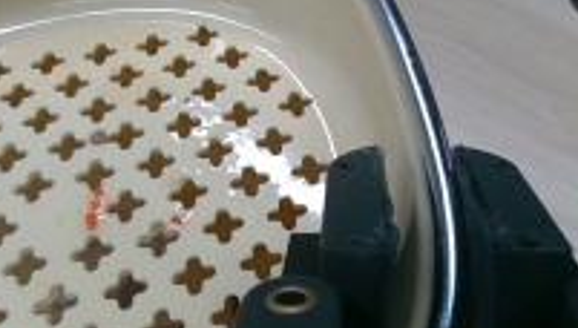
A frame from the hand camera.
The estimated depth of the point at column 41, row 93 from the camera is 174mm.
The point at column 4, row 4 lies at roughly 187mm from the camera.
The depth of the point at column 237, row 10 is 176mm.
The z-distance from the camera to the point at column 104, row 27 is 184mm.
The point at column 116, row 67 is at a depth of 176mm.
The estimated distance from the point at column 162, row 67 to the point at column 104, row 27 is 24mm.
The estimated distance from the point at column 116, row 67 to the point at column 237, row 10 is 36mm.
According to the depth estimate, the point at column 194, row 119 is 164mm from the camera.
